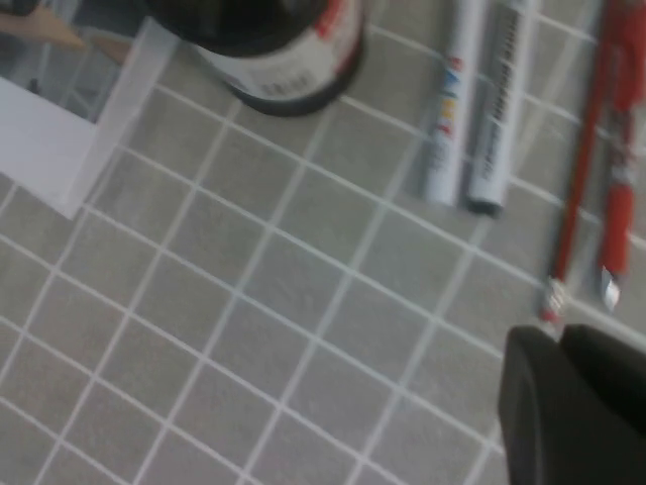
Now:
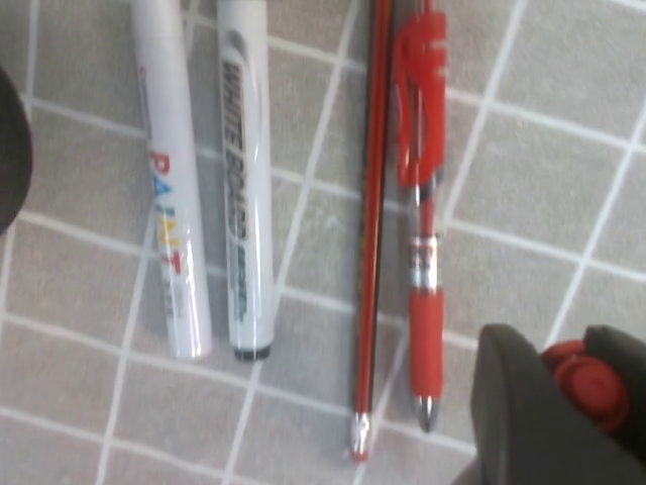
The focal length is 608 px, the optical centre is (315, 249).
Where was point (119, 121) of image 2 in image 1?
[428, 49]
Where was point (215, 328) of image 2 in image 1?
[455, 198]
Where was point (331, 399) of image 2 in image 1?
[532, 272]
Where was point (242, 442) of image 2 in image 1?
[453, 293]
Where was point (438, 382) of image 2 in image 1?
[623, 260]
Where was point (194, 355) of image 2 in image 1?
[444, 199]
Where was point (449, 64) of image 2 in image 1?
out of view
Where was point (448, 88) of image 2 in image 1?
out of view
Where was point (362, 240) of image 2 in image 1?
[579, 150]
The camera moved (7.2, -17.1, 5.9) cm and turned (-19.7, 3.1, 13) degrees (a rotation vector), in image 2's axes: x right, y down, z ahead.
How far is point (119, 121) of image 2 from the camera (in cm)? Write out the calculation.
Match in image 1: (428, 49)
Lens distortion: small
Without the rotation = (428, 49) rotated by (19.7, -3.1, -13) degrees = (330, -243)
Disparity in y = -243 − 121 = -364 px
Pixels from centre = -243 − 249 = -492 px
Depth = (focal length × move down − pixels from centre × move ahead) ÷ disparity = (608 × (-17.1) − (-492) × 5.9) ÷ (-364) = (-10396.8 − (-2902.8)) ÷ (-364) = -7494 ÷ (-364) = 20.6 cm
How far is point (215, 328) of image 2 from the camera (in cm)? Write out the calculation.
Match in image 1: (455, 198)
Lens distortion: small
Without the rotation = (455, 198) rotated by (19.7, -3.1, -13) degrees = (392, -55)
Disparity in y = -55 − 328 = -383 px
Pixels from centre = -55 − 249 = -304 px
Depth = (focal length × move down − pixels from centre × move ahead) ÷ disparity = (608 × (-17.1) − (-304) × 5.9) ÷ (-383) = (-10396.8 − (-1793.6)) ÷ (-383) = -8603.2 ÷ (-383) = 22.5 cm
